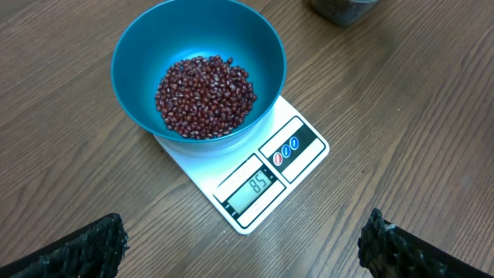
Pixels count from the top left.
Along the gripper's pointing direction, the scale at pixel <248, 169> lies ahead of the fingertips by 17.4 centimetres.
To line the gripper up with the bowl at pixel <186, 29>, it should move 7.1 centimetres left and 5.9 centimetres up.
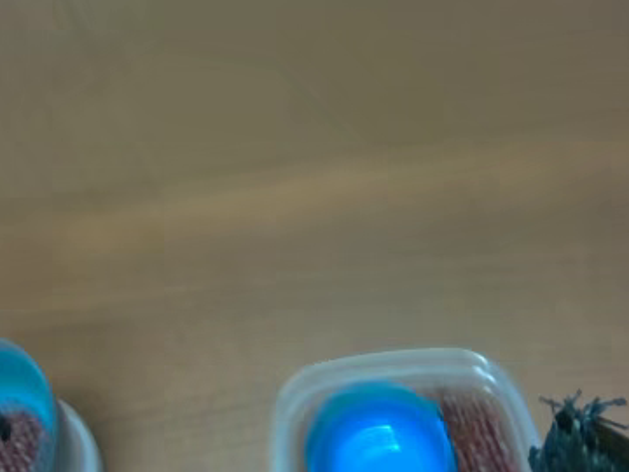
Along the gripper's pointing direction, the small blue scoop at pixel <383, 471> lies ahead of the fingertips by 20.5 centimetres.
To line the gripper up with the small blue scoop at pixel <383, 471>, it should move 7.4 centimetres right and 23.1 centimetres down.
